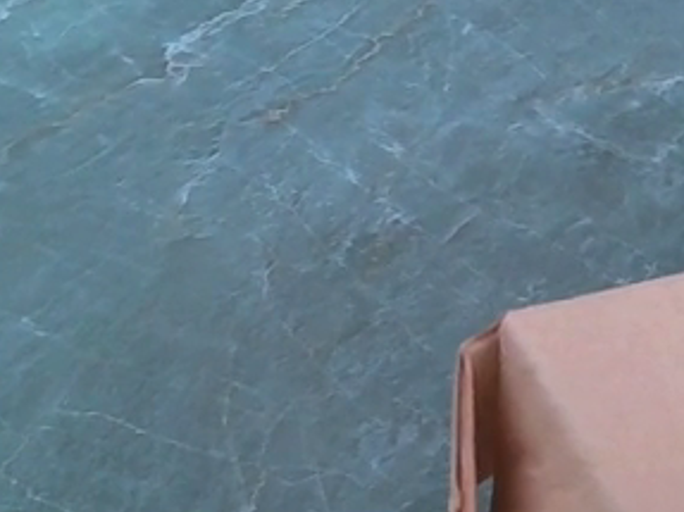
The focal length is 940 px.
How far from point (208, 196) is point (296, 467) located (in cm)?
6.5

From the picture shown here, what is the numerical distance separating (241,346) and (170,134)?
5.7 cm

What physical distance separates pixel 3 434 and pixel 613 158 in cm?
13.6

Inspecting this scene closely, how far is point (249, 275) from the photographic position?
7.52 inches

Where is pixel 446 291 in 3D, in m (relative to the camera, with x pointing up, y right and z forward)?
(-0.007, 0.021, 0.188)

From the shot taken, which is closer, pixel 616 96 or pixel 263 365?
pixel 263 365

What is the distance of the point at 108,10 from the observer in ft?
0.78

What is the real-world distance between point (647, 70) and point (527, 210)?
0.06 meters

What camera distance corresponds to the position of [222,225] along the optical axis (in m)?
0.20

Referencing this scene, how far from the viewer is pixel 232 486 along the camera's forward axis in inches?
6.47

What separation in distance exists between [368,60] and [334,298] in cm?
6.8

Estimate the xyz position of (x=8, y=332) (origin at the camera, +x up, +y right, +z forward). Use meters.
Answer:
(-0.015, -0.061, 0.185)

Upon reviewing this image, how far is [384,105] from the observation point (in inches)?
8.58

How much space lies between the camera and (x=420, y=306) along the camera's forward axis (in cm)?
18.6

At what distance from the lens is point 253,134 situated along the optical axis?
21.3 cm

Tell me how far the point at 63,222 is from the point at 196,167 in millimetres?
29

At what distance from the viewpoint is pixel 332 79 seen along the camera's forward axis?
0.733ft

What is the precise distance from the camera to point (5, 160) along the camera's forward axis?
0.689 feet

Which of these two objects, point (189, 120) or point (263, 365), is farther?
point (189, 120)

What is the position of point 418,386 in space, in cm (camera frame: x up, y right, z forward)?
(-2.5, 1.4, 17.5)

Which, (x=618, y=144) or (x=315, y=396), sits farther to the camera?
(x=618, y=144)
